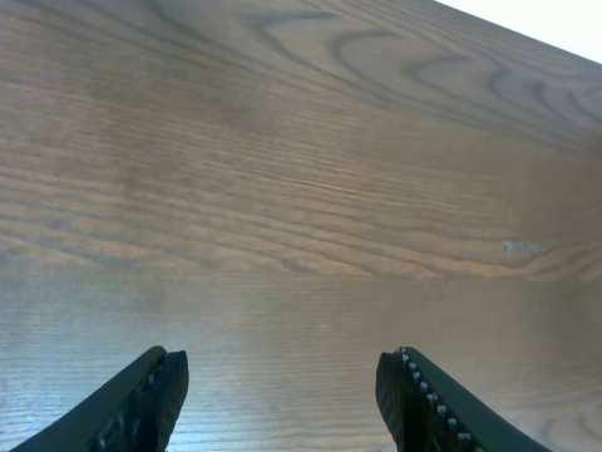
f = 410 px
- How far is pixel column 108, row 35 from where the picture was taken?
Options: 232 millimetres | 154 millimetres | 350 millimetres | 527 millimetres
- 350 millimetres
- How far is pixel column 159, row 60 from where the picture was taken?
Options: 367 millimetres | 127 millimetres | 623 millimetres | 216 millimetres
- 367 millimetres
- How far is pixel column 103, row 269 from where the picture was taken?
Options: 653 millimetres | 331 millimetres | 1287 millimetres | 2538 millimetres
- 331 millimetres
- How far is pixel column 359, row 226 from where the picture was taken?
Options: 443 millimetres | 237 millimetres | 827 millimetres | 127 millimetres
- 443 millimetres
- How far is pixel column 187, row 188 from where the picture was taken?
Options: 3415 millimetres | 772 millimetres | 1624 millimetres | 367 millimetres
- 367 millimetres
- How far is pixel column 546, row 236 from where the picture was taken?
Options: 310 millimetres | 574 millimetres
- 574 millimetres
